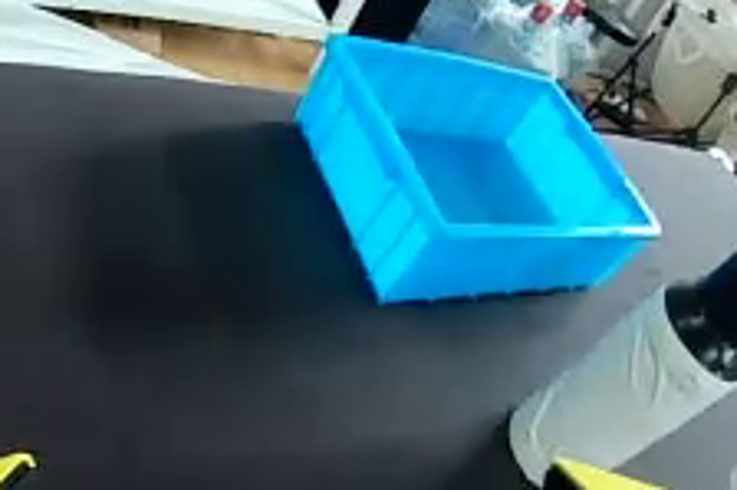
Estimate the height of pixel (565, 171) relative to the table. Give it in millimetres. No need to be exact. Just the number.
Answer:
37
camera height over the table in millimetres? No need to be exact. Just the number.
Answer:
278
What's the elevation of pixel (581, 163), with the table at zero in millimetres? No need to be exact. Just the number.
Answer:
53
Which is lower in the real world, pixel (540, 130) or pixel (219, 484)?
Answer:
pixel (219, 484)
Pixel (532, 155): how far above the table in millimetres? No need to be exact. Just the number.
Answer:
21
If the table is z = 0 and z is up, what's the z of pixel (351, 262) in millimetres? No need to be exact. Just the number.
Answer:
0
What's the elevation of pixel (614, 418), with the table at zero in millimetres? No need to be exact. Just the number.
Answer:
70
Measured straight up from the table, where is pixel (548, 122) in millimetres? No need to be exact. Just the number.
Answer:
51
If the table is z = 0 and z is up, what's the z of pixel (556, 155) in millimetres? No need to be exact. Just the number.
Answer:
40
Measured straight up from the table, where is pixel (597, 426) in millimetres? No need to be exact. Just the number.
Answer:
58
